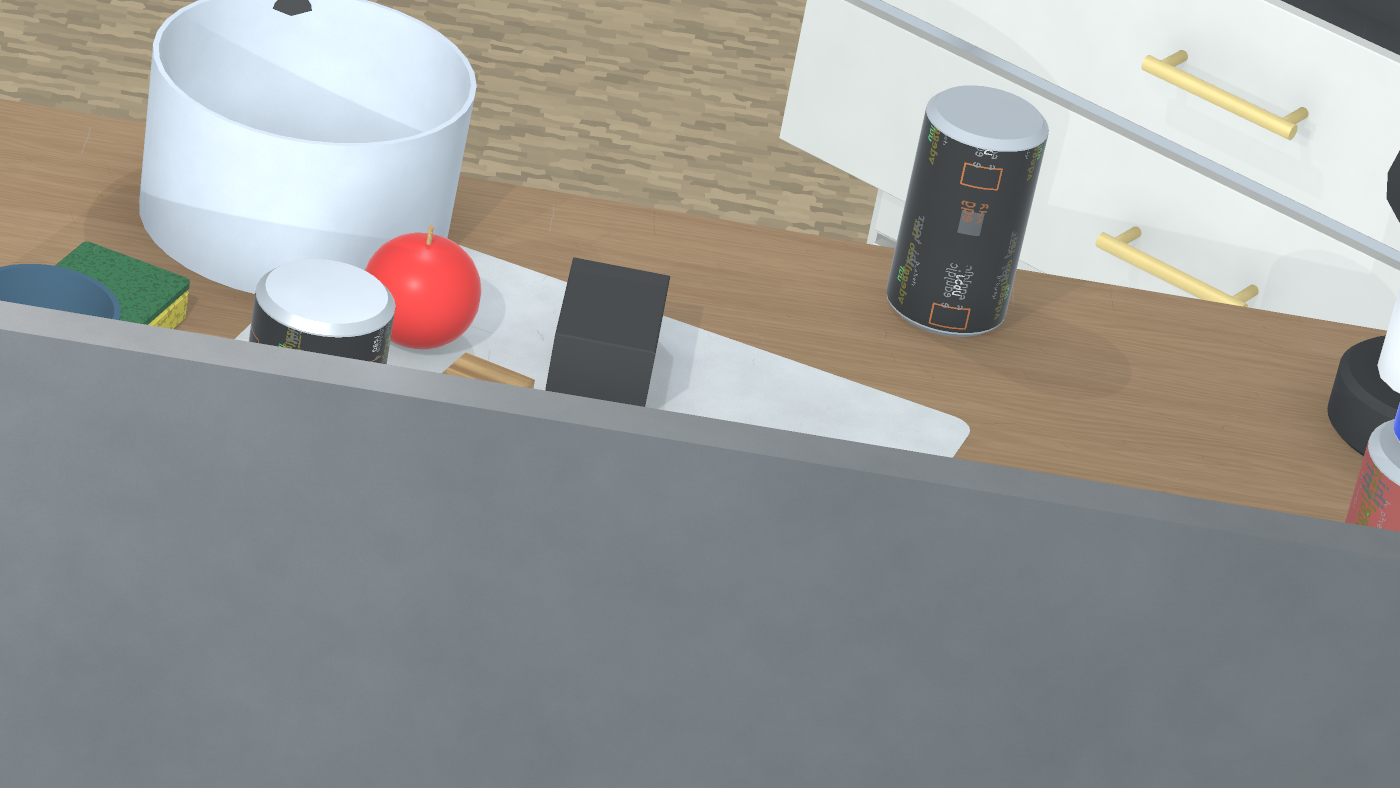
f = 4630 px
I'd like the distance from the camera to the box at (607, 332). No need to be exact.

235 cm.

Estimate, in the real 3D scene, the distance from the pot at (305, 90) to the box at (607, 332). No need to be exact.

27 cm.

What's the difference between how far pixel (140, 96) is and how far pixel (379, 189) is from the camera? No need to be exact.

163 cm.

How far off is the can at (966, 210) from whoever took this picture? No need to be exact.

244 cm.

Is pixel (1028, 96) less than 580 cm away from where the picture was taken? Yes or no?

Yes.

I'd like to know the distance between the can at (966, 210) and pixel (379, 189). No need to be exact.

31 cm.

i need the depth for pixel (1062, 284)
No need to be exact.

255 cm.

